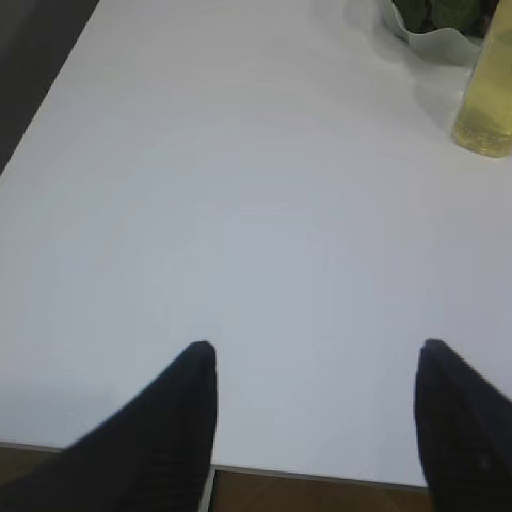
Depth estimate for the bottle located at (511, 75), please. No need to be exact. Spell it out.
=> Forty-four centimetres
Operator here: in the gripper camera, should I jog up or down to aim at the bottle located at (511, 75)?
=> Up
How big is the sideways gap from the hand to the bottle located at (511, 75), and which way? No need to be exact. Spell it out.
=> Seventeen centimetres to the right
